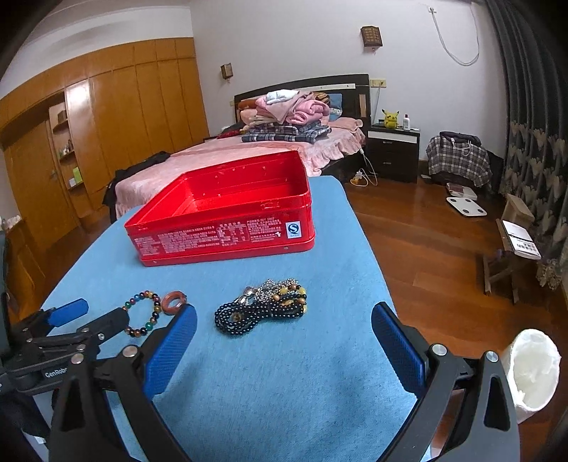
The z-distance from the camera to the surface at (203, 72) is 2.6 meters.
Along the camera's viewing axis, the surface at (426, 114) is 1.5 meters out.
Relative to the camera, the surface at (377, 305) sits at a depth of 0.1 meters.
